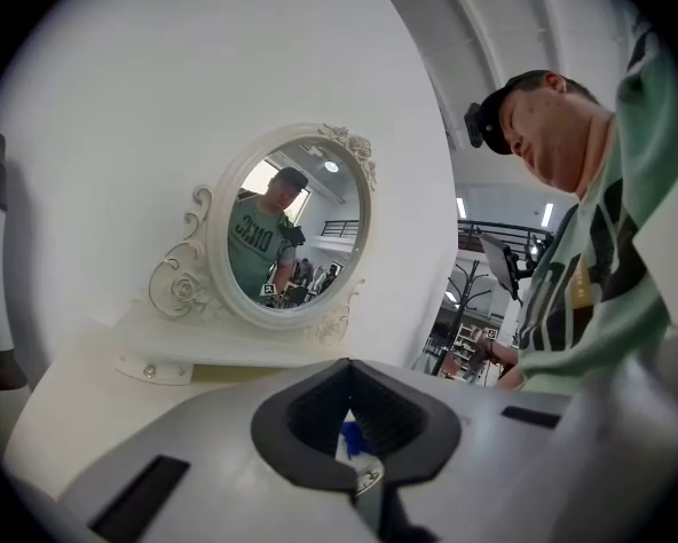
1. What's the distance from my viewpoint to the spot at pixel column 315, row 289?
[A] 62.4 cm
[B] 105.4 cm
[A] 62.4 cm
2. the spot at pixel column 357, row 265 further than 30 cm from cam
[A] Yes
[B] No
[A] Yes
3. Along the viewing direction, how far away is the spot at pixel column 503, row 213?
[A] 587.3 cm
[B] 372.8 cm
[B] 372.8 cm
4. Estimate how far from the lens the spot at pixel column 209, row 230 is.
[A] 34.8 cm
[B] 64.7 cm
[A] 34.8 cm
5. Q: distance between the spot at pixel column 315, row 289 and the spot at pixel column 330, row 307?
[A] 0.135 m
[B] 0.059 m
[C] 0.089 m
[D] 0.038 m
[C] 0.089 m
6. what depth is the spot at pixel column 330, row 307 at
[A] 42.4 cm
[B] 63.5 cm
[B] 63.5 cm
